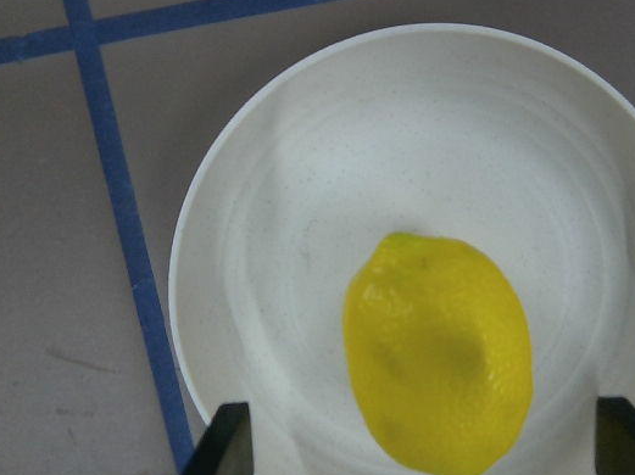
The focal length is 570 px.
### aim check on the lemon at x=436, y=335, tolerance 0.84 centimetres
no

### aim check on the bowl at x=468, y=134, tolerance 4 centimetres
no

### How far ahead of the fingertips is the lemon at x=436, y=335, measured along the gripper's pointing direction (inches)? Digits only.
0.5

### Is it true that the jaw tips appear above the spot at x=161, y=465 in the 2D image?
yes

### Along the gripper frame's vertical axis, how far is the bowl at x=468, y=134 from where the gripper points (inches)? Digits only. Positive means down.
-3.2

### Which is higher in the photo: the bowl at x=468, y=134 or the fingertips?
the bowl at x=468, y=134

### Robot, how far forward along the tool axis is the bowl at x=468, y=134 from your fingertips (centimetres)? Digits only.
7.3

